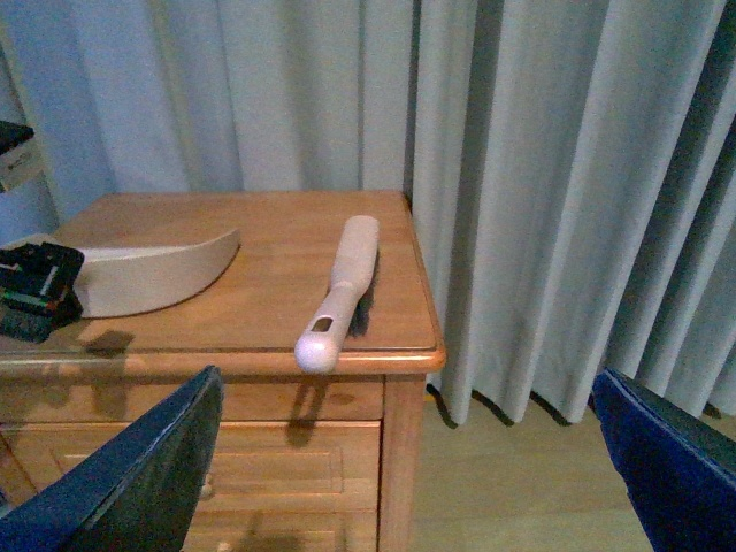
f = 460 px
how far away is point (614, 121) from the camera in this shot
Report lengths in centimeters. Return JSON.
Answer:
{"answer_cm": 68.4}
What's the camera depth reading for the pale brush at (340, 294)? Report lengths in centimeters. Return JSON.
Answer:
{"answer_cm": 33.9}
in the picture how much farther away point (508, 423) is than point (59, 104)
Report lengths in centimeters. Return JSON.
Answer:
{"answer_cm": 27.3}
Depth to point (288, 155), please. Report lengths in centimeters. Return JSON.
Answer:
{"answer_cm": 73.2}
